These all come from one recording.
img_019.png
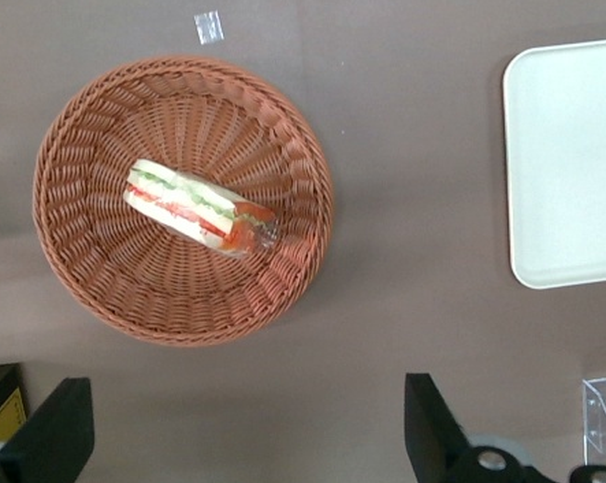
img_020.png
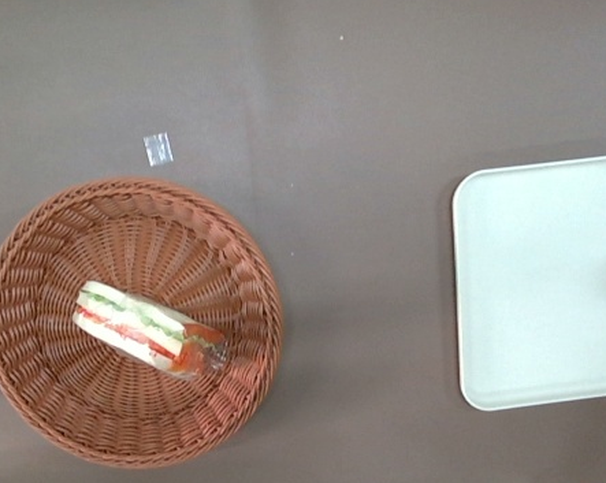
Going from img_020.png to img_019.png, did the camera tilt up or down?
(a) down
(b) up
(a)
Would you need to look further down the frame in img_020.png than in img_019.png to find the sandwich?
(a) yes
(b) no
(a)
